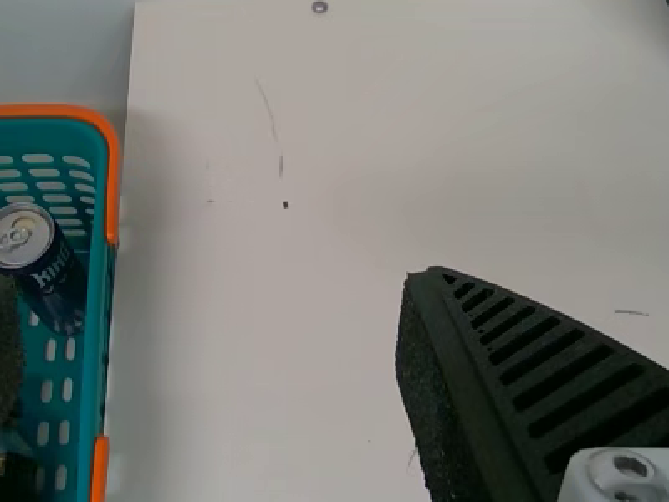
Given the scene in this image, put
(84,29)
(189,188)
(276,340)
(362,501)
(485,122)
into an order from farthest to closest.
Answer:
(84,29)
(485,122)
(189,188)
(276,340)
(362,501)

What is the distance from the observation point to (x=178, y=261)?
47.5 cm

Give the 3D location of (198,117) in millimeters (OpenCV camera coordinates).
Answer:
(-113, -110, 530)

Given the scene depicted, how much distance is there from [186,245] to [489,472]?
42.4 cm

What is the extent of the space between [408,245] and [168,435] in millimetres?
219

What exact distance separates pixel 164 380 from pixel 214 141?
0.646 feet

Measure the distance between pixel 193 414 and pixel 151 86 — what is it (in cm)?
28.0

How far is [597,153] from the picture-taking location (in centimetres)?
54.4

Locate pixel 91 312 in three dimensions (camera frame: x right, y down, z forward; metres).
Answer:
(-0.148, 0.038, 0.384)

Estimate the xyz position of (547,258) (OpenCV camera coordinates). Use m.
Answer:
(0.155, 0.005, 0.501)

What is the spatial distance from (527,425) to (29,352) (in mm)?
584

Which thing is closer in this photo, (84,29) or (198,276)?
(198,276)

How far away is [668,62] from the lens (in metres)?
0.59

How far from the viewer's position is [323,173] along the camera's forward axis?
0.52m

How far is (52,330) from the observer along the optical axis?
1.901 ft

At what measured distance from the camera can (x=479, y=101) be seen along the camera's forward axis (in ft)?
1.83

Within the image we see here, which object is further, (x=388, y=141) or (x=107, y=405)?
(x=388, y=141)

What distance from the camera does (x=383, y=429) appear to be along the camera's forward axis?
43.9 cm

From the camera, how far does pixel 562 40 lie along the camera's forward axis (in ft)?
1.94

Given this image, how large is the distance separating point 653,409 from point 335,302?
1.271 ft

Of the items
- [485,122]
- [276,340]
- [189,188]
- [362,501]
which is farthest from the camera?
[485,122]

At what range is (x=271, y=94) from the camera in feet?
1.79
